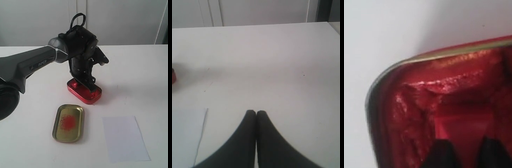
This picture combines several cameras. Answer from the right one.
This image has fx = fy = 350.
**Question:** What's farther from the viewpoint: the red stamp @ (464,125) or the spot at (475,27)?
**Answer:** The spot at (475,27).

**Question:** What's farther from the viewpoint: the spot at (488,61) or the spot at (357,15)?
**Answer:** The spot at (357,15).

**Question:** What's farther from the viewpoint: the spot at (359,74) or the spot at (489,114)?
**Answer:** The spot at (359,74).

